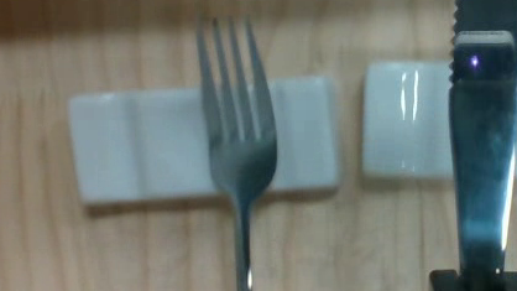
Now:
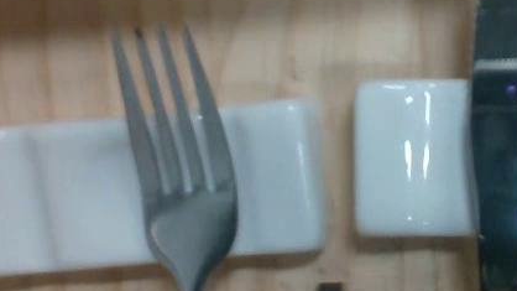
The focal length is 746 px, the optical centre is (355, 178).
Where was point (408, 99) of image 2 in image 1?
[403, 77]
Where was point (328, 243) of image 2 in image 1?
[342, 184]
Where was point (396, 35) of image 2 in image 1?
[396, 30]
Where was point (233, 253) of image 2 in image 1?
[272, 188]
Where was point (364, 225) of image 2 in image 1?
[369, 169]
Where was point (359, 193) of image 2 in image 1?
[366, 145]
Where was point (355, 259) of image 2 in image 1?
[362, 196]
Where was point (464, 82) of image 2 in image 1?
[444, 64]
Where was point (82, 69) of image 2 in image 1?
[164, 52]
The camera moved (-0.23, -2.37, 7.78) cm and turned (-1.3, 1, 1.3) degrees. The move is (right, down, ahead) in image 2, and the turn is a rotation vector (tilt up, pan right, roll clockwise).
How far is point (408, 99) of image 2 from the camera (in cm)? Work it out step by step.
Match in image 1: (403, 77)
Lens distortion: small
Without the rotation = (403, 77) rotated by (1.3, -1, -1.3) degrees = (388, 59)
Shift in y = 59 − 99 = -40 px
Pixels from centre = 59 − 178 = -119 px
Depth = (focal length × move down − pixels from centre × move ahead) / shift = (746 × (-2.37) − (-119) × 7.78) / (-40) = (-1768.02 − (-925.82)) / (-40) = -842.2 / (-40) = 21.1 cm
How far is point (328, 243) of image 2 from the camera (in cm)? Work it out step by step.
Match in image 1: (342, 184)
Lens distortion: small
Without the rotation = (342, 184) rotated by (1.3, -1, -1.3) degrees = (329, 168)
Shift in y = 168 − 243 = -75 px
Pixels from centre = 168 − 178 = -10 px
Depth = (focal length × move down − pixels from centre × move ahead) / shift = (746 × (-2.37) − (-10) × 7.78) / (-75) = (-1768.02 − (-77.8)) / (-75) = -1690.22 / (-75) = 22.5 cm
